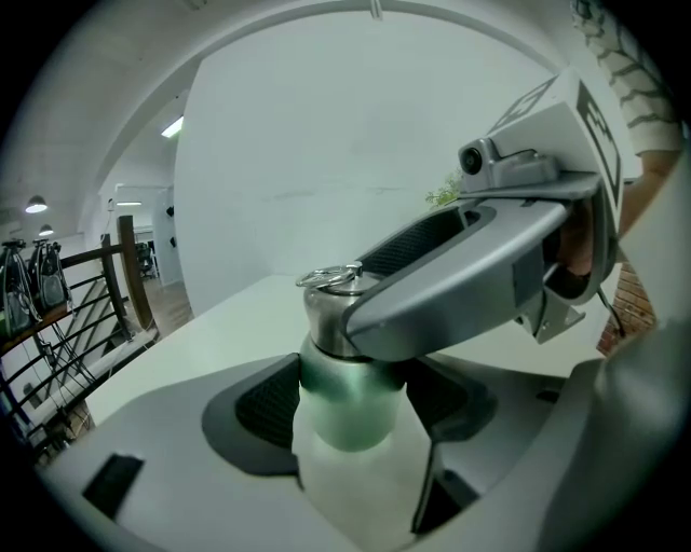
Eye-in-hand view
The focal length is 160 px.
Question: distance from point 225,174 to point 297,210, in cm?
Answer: They're about 37.0 centimeters apart.

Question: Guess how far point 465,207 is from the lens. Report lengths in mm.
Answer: About 86 millimeters from the camera.

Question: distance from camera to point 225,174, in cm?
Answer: Point 225,174 sits about 50.4 centimeters away.

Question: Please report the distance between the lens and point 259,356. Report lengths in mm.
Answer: It's 209 millimeters away.

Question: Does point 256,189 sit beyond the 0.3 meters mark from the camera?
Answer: yes

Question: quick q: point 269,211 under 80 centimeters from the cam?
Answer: yes

